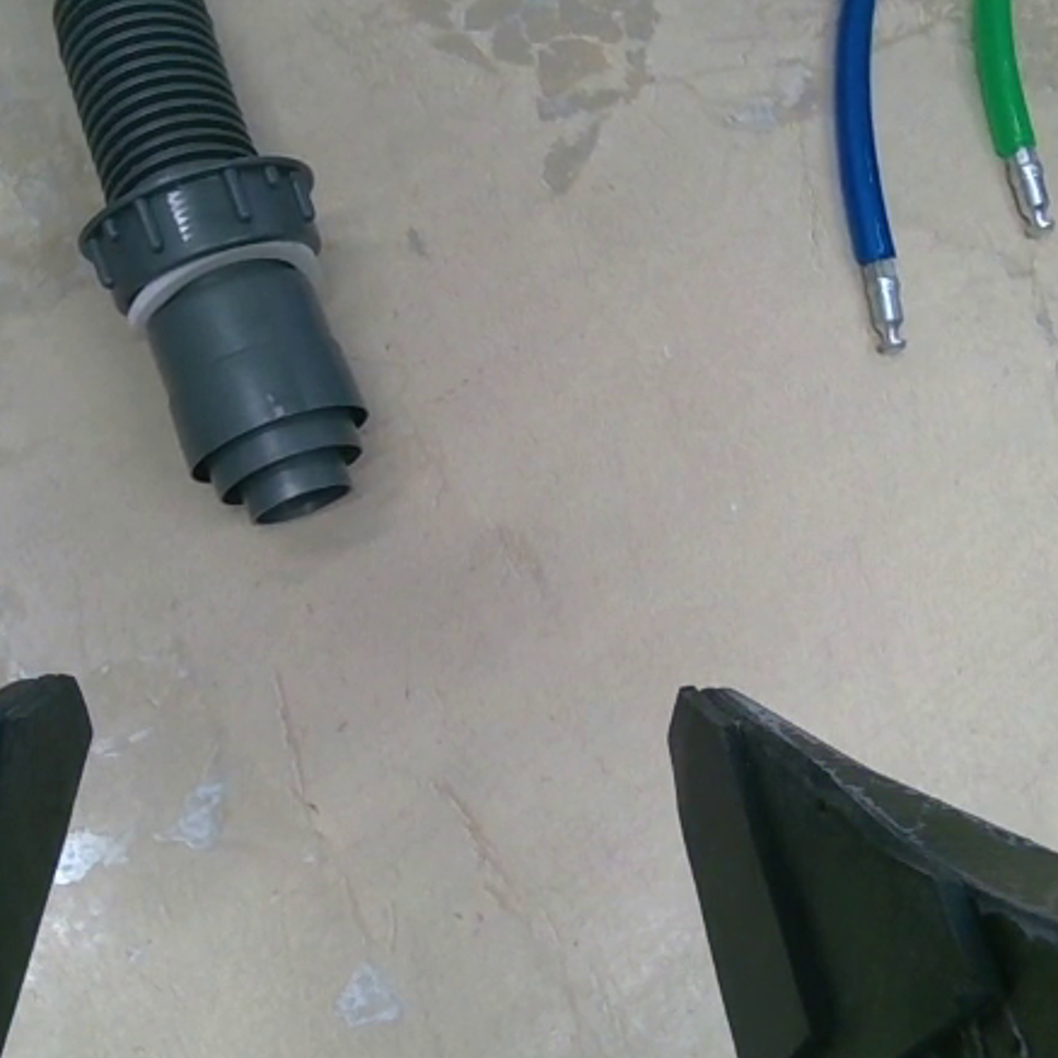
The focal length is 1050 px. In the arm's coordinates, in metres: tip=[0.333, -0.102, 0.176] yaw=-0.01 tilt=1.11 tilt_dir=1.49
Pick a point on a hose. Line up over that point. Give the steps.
Hose: pixel (1006, 112)
Going straight down, the gripper lands at: (322, 764)
Offset right in the image ≈ 0.251 m
Offset up in the image ≈ 0.244 m
Image right, in the arm's axes = (cos(yaw), sin(yaw)) = (cos(-0.01), sin(-0.01)) = (1.000, -0.010)
Image up, in the arm's axes = (-sin(yaw), cos(yaw)) = (0.010, 1.000)
Move = offset right × image right + offset up × image up = 0.251 × (1.000, -0.010) + 0.244 × (0.010, 1.000) = (0.253, 0.241) m
New position = tip + move = (0.333, -0.102) + (0.253, 0.241) = (0.586, 0.139) m
Distance to move = √(0.253² + 0.241²) = 0.349 m
Lined up already (within 0.02 m)? 0.349 ≥ 0.02, so no
